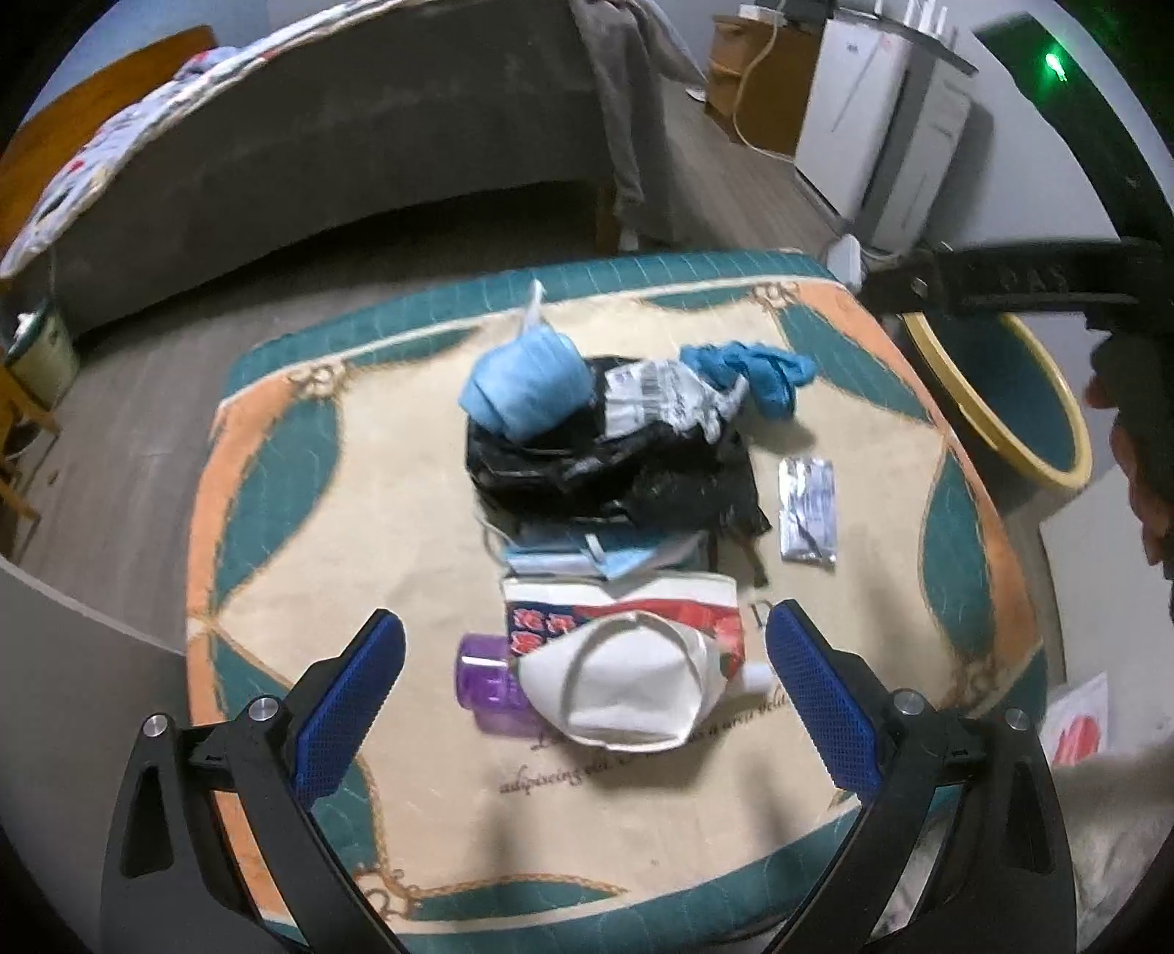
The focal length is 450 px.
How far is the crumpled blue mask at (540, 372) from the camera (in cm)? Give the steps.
Real size ≈ 5.3 cm
Edges: (495, 433), (566, 337)
Size in pixels = √((566 − 495)² + (433 − 337)²) = 119 px
Depth = focal length × real size ÷ size in pixels = 450 × 5.3 ÷ 119 = 20.0 cm
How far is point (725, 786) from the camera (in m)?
0.15
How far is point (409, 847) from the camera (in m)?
0.14
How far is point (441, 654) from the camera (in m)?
0.18
